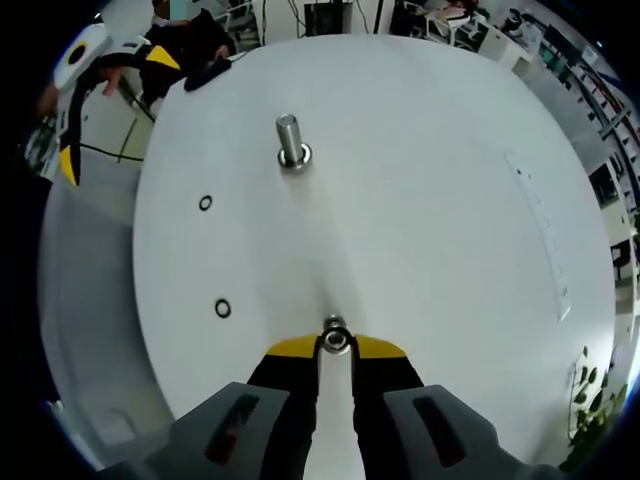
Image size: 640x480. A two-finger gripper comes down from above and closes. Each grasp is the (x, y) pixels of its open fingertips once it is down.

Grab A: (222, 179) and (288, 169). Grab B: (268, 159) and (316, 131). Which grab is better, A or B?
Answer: B

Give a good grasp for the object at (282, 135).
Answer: [[270, 146], [313, 142]]

